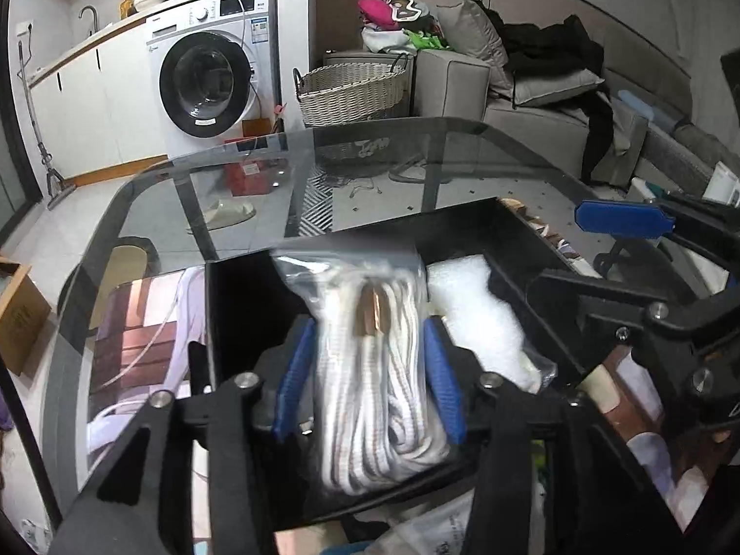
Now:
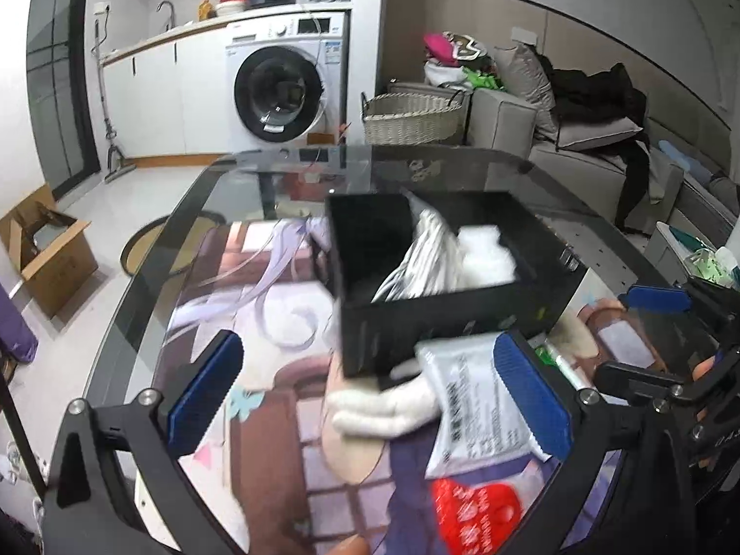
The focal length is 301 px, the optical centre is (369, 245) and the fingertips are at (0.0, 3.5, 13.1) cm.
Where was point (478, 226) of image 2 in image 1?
[457, 261]
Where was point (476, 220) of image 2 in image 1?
[451, 240]
